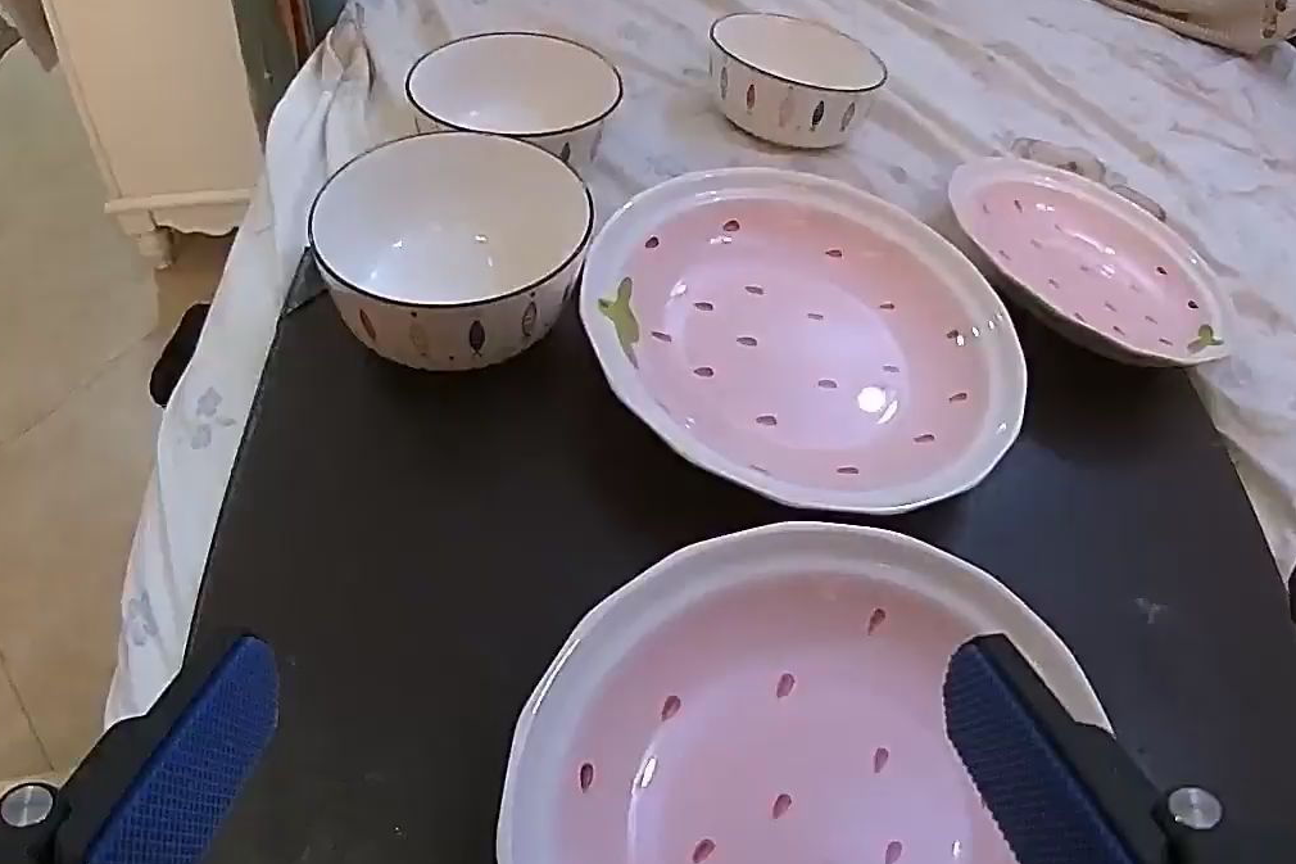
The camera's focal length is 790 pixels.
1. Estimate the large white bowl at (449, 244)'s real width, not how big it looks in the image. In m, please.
0.106 m
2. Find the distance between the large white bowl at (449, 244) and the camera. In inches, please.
13.4 in
